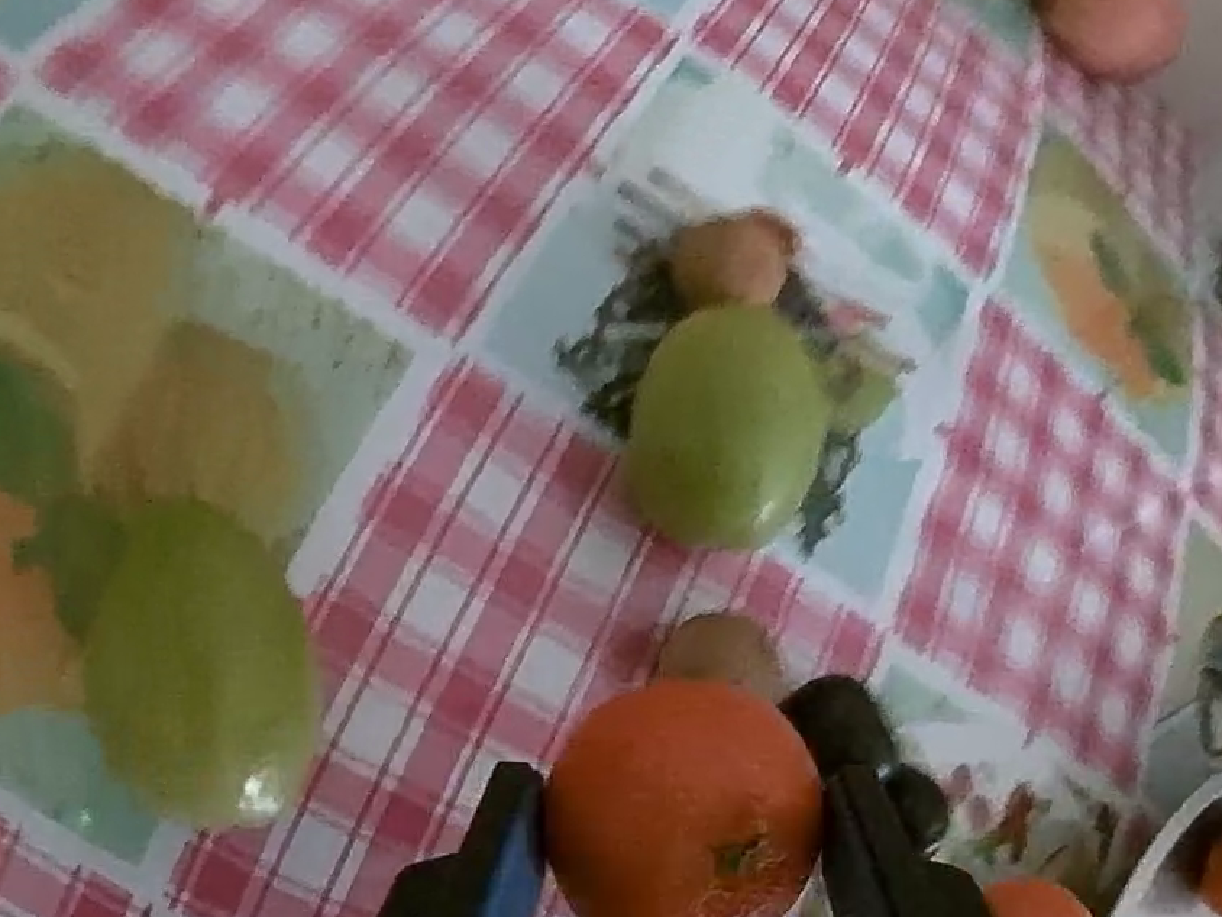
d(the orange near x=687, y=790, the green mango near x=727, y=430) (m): 0.08
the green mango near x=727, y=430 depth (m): 0.17
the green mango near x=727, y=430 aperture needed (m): 0.04
